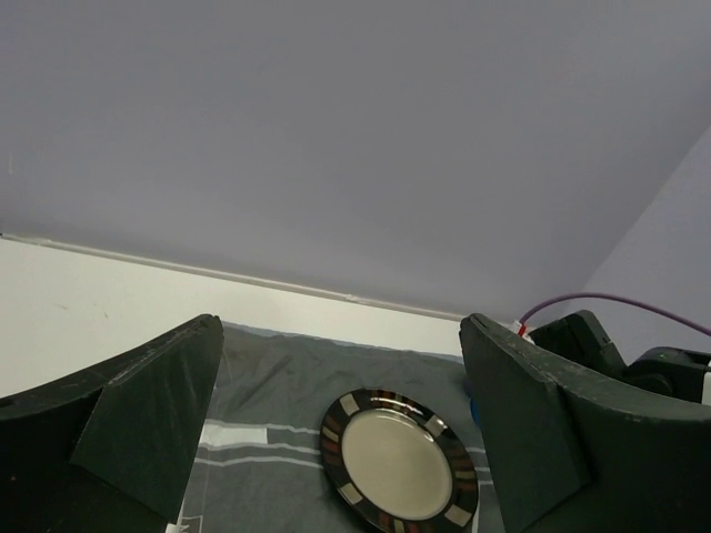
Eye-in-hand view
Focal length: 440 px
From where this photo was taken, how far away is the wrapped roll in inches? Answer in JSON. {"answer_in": null}
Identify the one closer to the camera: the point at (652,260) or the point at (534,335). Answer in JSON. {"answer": "point at (534,335)"}
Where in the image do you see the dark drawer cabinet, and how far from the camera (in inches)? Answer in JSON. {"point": null, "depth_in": null}
